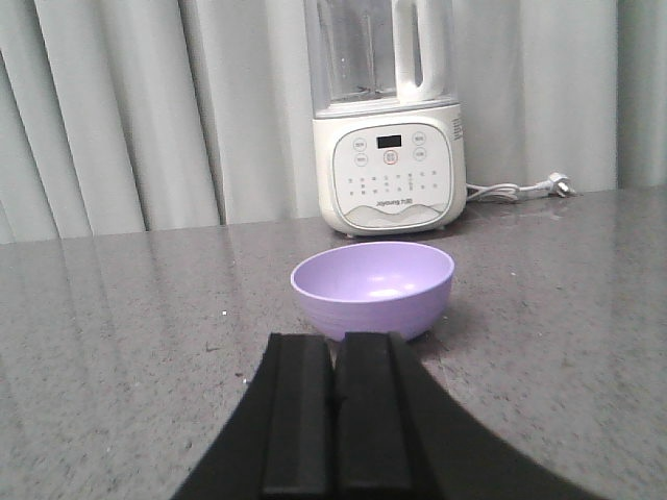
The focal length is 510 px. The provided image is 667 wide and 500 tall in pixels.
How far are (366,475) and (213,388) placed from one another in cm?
33.9

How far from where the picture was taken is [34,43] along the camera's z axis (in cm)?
81.4

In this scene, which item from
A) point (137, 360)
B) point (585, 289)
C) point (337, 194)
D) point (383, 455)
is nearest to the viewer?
point (383, 455)

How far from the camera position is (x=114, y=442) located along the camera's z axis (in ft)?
1.110

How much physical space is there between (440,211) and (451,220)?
0.120 feet

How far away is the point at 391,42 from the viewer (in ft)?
2.185

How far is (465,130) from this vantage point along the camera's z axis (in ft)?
2.642

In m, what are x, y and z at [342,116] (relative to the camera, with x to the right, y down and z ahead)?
(0.011, -0.145, 0.640)

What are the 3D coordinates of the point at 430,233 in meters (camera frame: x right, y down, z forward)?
(0.128, 0.001, 0.681)

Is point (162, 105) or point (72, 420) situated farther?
point (162, 105)

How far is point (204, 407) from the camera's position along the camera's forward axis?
36.3cm

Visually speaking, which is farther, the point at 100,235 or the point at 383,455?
the point at 100,235

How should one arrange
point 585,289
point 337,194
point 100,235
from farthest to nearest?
point 100,235, point 337,194, point 585,289

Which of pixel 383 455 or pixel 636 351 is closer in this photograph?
pixel 383 455

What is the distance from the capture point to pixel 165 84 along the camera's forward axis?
31.91 inches

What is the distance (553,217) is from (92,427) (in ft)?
1.949

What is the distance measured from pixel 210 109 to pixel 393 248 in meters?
0.482

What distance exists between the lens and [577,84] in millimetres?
778

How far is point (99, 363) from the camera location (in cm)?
44.5

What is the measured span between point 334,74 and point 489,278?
0.375 metres

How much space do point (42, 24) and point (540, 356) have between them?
0.828 m

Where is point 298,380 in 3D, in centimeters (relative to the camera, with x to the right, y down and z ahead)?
(-0.6, 2.7, 9.5)

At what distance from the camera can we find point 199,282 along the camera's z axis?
60.8 cm
